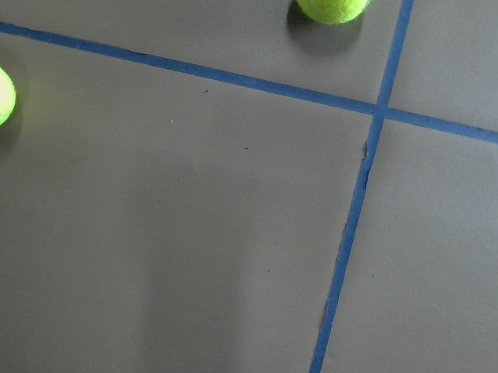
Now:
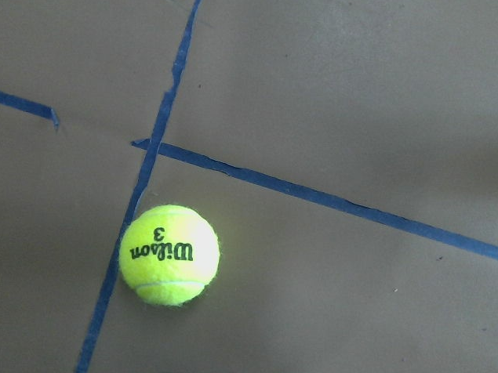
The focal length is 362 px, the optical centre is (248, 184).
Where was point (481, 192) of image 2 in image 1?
[236, 33]
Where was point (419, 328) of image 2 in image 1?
[192, 151]
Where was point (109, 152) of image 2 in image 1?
out of view
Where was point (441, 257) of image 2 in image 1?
[206, 90]
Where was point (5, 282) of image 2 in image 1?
out of view
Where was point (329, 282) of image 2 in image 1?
[117, 119]
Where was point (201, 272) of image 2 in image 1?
out of view
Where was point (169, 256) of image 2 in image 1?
out of view
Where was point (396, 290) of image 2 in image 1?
[172, 121]
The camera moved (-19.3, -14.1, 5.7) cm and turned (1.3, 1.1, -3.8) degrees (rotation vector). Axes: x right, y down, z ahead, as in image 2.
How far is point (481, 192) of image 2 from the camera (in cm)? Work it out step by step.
Match in image 1: (236, 33)
Lens distortion: small
Without the rotation = (236, 33) rotated by (-1.3, -1.1, 3.8) degrees = (239, 42)
Shift in x = 239 - 481 = -242 px
Pixels from centre = 239 - 248 = -9 px
Depth = (focal length × move right - pixels from centre × move ahead) / shift = (362 × (-19.3) - (-9) × 5.7) / (-242) = (-6986.6 - (-51.3)) / (-242) = -6935.3 / (-242) = 28.7 cm
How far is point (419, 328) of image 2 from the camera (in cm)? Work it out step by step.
Match in image 1: (192, 151)
Lens distortion: small
Without the rotation = (192, 151) rotated by (-1.3, -1.1, 3.8) degrees = (187, 155)
Shift in x = 187 - 419 = -232 px
Pixels from centre = 187 - 248 = -61 px
Depth = (focal length × move right - pixels from centre × move ahead) / shift = (362 × (-19.3) - (-61) × 5.7) / (-232) = (-6986.6 - (-347.7)) / (-232) = -6638.9 / (-232) = 28.6 cm
